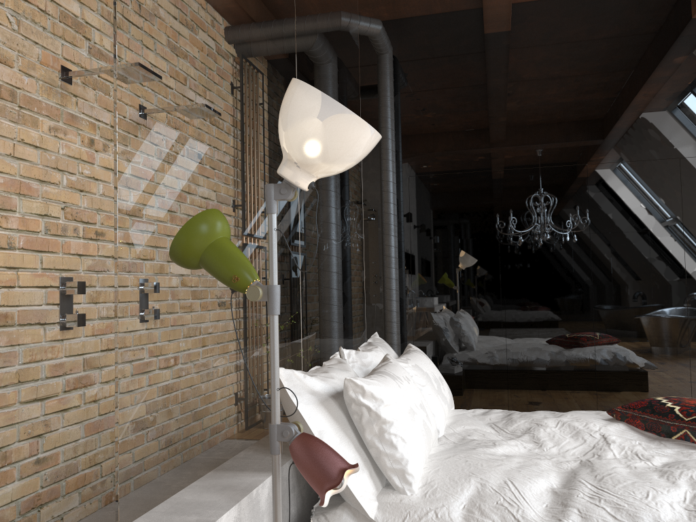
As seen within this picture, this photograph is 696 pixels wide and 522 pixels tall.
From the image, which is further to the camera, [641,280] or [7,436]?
[641,280]

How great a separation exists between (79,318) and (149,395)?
138 cm

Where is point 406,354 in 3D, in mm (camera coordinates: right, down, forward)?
(293, 471, 3040)

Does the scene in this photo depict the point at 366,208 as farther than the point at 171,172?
Yes

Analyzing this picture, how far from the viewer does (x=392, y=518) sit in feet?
6.00

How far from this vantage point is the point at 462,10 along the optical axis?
5017 mm

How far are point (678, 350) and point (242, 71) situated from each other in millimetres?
3907

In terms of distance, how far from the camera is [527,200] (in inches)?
190

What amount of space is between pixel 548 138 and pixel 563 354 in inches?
67.5

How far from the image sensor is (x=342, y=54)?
12.4 feet

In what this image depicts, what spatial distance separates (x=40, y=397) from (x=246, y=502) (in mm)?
1450

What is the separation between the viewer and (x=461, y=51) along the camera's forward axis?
501 cm

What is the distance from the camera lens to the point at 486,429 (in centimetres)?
281

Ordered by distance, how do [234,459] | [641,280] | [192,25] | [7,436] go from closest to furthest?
[192,25]
[234,459]
[7,436]
[641,280]

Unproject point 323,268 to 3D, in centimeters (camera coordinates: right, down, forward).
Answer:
(-13, 4, 321)

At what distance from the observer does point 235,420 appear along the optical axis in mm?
2096

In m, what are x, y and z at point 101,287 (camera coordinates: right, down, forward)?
(-1.26, 0.14, 3.07)

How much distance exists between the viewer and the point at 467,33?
500cm

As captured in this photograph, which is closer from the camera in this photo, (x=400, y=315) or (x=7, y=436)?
(x=7, y=436)

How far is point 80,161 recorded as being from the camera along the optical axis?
295 cm

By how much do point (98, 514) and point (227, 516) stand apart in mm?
1748

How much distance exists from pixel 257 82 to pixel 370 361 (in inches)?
53.0

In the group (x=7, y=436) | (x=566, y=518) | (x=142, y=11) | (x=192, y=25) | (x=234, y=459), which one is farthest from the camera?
(x=7, y=436)
